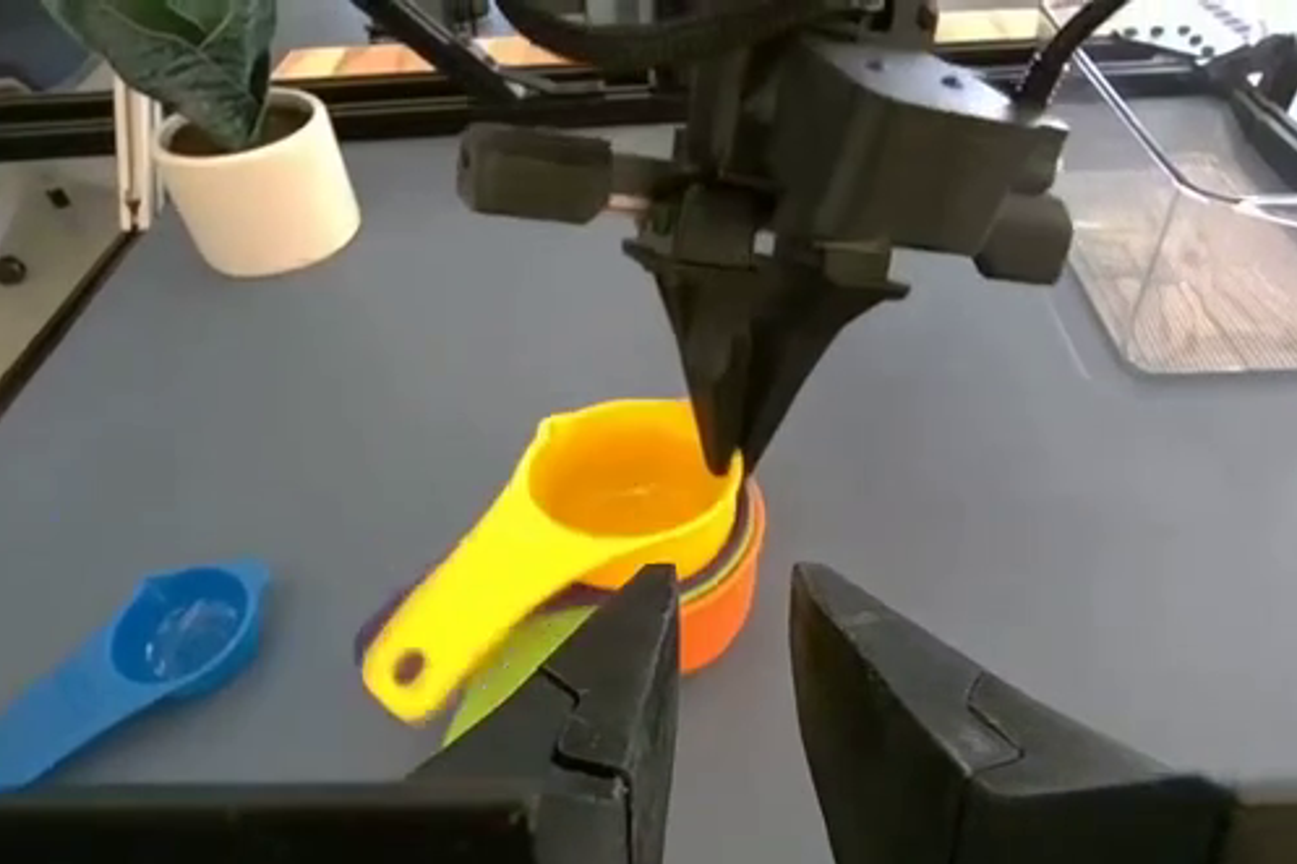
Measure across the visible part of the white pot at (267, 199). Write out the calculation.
Physical size ≈ 9.7 cm
Opposite edges: (179, 211), (340, 157)
Size in the image = √((340 - 179)² + (211 - 157)²) = 170 px
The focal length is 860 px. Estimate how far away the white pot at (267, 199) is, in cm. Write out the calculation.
Distance = focal length × physical size / size in the image = 860 × 9.7 / 170 = 49.1 cm
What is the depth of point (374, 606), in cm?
35.3
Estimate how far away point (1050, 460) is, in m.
0.397
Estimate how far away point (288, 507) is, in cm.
39.3
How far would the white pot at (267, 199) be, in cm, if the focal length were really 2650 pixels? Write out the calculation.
Distance = focal length × physical size / size in the image = 2650 × 9.7 / 170 = 151.2 cm
